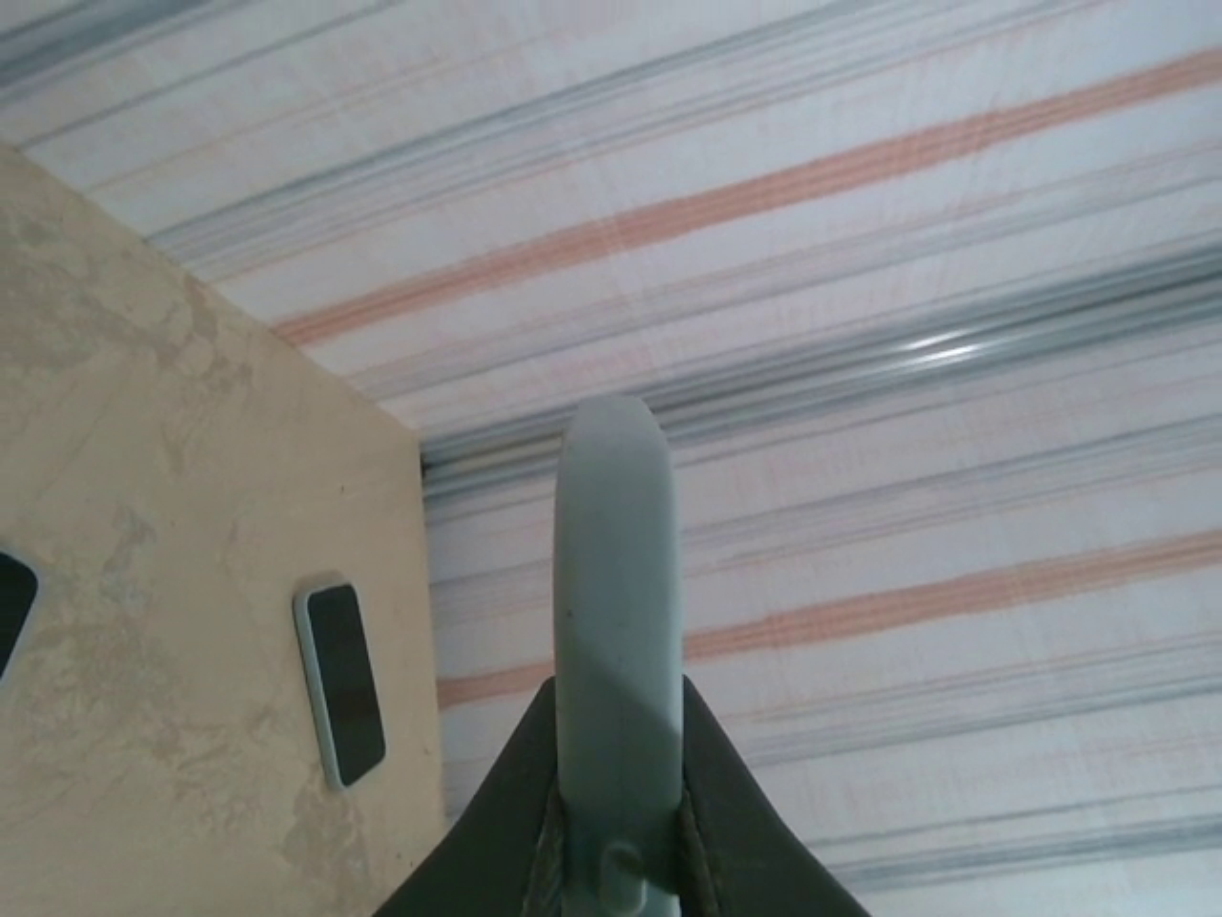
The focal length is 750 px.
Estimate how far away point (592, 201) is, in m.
0.525
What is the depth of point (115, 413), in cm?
42.9
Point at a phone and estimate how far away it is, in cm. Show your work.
Pixel: (329, 625)
Edges: (321, 588), (360, 779)
Size in the image = sqrt((360 - 321)^2 + (779 - 588)^2) = 195 px
Physical size: about 14.8 cm
Distance from the camera = focal length * physical size / size in the image = 750 * 14.8 / 195 = 56.9 cm
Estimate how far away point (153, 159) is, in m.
0.427
